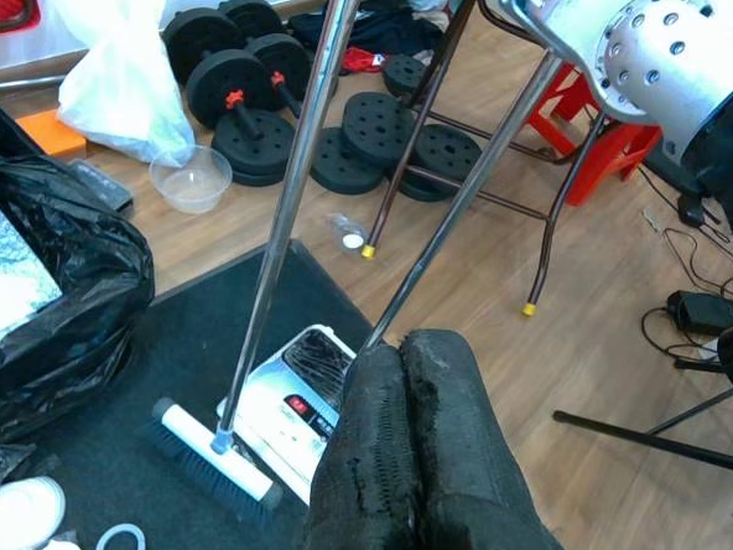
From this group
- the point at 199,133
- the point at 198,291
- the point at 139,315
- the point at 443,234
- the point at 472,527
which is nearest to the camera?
the point at 472,527

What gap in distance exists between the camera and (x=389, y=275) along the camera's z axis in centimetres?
109.0

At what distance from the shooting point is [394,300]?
725mm

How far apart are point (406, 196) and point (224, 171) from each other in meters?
0.434

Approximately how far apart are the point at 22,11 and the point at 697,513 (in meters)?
1.607

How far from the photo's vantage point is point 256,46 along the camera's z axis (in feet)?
3.691

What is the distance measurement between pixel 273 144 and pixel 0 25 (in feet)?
1.706

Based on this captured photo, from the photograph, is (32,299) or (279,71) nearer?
(32,299)

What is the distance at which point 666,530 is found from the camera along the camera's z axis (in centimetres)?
95.4

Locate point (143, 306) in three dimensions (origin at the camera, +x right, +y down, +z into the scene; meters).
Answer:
(-0.333, 0.047, 0.756)

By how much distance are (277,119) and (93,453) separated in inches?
31.03

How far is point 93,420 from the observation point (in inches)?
30.22

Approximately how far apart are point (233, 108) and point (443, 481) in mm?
1164

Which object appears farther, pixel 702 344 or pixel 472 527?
pixel 702 344

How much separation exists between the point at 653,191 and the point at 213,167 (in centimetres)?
132.4

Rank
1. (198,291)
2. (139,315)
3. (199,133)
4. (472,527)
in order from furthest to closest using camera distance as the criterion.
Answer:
(199,133)
(198,291)
(139,315)
(472,527)

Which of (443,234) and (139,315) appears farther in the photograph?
(139,315)

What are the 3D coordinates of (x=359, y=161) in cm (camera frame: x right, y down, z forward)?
(-1.5, -27.3, 120.7)

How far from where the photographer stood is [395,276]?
109.2 centimetres

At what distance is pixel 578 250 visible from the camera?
1.312 m

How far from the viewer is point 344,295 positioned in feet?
3.357

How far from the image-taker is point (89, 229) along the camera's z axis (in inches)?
28.30

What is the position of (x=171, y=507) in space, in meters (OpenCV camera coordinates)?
(-0.284, 0.339, 0.734)
